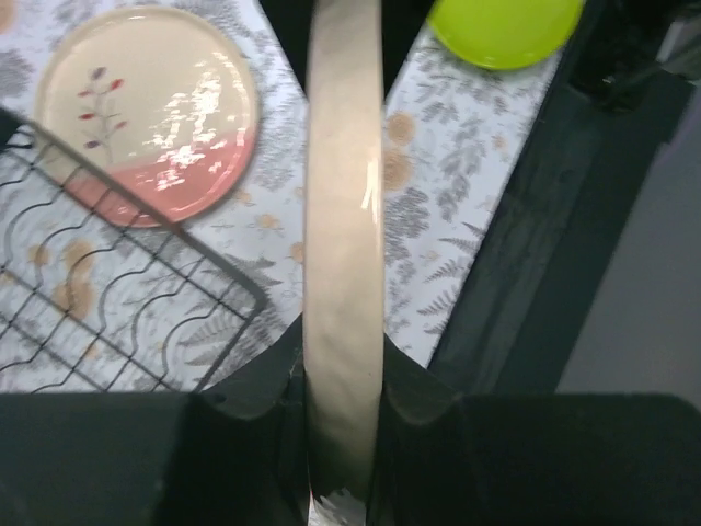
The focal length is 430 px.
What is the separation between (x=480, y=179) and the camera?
41.4 centimetres

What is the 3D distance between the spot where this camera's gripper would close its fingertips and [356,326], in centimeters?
6.7

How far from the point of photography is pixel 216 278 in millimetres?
409

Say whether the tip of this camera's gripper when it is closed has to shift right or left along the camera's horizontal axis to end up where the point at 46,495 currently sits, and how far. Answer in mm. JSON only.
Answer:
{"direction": "left", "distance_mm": 19}

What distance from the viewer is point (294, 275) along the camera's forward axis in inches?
16.17

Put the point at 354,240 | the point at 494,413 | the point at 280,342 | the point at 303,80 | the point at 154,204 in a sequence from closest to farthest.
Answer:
1. the point at 494,413
2. the point at 354,240
3. the point at 280,342
4. the point at 303,80
5. the point at 154,204

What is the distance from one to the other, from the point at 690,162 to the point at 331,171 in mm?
488

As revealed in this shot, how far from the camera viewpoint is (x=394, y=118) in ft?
1.362

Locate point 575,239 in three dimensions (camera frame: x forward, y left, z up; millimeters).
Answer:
(414, -227, 27)

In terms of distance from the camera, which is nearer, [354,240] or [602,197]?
[354,240]

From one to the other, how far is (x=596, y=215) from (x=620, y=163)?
0.186 feet

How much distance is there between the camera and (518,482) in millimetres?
29

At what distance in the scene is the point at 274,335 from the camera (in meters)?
0.409

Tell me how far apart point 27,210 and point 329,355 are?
44.7 cm

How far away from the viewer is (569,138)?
0.417 metres

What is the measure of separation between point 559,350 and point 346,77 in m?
0.406

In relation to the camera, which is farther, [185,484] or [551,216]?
[551,216]

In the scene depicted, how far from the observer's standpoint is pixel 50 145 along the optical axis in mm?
391

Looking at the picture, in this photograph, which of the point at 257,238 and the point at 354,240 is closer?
the point at 354,240

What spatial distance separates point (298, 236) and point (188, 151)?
13.1cm

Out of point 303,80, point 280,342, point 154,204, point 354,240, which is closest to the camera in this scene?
point 354,240

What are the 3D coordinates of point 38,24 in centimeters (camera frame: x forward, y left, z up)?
(41.4, 29.5, 23.6)

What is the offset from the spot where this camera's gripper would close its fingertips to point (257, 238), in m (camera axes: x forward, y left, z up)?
(0.262, 0.079, 0.045)

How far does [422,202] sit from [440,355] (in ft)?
0.485

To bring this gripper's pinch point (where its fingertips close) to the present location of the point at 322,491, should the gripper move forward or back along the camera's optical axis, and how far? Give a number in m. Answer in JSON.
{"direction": "back", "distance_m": 0.058}

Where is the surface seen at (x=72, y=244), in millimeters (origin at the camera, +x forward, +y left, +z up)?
(409, 258, 21)

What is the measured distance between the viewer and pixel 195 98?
40.6cm
